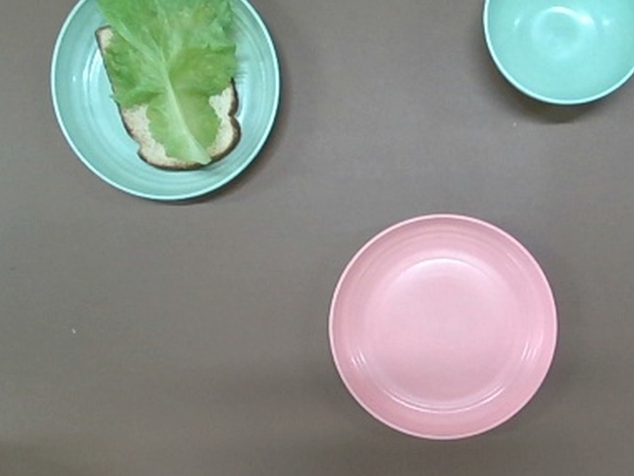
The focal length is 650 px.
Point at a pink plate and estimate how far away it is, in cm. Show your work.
Location: (443, 325)
Edges: (329, 326), (556, 326)
Span in the image = 556 - 329 = 227 px
Real span ≈ 19.8 cm
Depth = focal length * real span / span in the image = 650 * 19.8 / 227 = 56.7 cm
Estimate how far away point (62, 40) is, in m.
0.558
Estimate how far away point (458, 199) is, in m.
0.578
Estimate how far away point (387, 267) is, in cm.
58.0
